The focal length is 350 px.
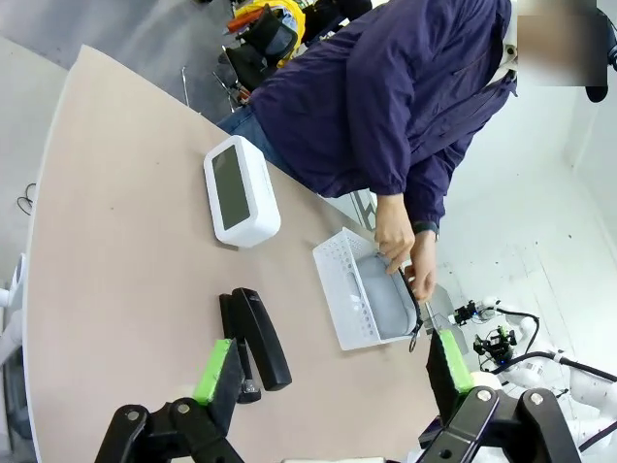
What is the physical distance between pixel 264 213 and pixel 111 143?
0.633ft

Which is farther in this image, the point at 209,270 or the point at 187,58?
the point at 187,58

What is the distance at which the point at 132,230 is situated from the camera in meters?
0.312

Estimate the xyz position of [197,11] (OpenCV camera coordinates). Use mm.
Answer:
(-978, -1947, 2567)

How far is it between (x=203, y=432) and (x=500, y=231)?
3920mm

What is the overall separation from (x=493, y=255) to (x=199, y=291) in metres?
3.664

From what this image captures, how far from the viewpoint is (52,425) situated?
164 mm

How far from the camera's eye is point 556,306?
9.329 feet

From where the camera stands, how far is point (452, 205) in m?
3.789

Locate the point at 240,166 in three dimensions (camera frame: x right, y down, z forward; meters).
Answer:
(-0.085, -0.081, 0.424)

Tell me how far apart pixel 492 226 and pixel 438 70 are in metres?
3.342

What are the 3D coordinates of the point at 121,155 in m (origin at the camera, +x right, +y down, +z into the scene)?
(-0.203, -0.084, 0.339)

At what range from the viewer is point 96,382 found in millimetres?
212

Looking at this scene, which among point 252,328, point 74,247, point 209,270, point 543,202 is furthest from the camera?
point 543,202

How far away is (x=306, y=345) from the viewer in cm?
48.7

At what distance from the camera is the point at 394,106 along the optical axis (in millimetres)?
564

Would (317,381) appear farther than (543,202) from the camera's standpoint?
No

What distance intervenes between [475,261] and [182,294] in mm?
3668

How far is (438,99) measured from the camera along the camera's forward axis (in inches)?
25.52

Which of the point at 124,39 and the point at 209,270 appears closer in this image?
the point at 209,270

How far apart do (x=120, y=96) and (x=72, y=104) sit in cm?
8.4

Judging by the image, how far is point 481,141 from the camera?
3.011 meters

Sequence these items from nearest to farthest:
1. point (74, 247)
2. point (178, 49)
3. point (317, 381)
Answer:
1. point (74, 247)
2. point (317, 381)
3. point (178, 49)
